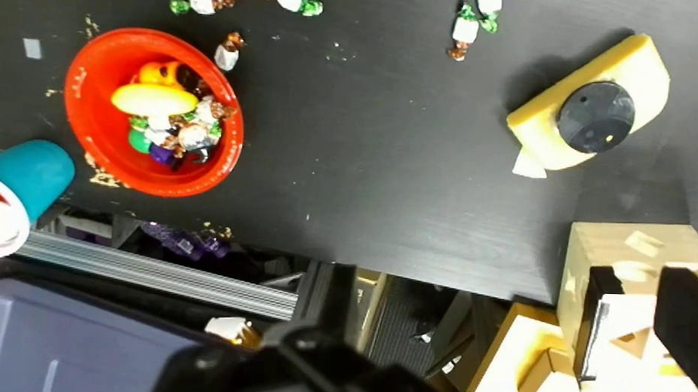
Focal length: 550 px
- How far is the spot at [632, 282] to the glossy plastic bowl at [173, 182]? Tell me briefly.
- Approximately 0.487 m.
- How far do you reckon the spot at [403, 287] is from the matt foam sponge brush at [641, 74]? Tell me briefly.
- About 1.084 m.
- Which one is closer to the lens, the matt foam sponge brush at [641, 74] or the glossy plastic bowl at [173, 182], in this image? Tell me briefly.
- The matt foam sponge brush is closest.
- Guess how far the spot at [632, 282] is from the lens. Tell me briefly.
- The camera is 0.528 m from the spot at [632, 282].
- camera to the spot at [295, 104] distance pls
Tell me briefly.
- Its depth is about 0.611 m.
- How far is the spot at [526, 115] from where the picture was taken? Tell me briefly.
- 0.556 m, roughly.
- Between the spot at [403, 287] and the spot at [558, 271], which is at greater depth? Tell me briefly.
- The spot at [403, 287], by depth.
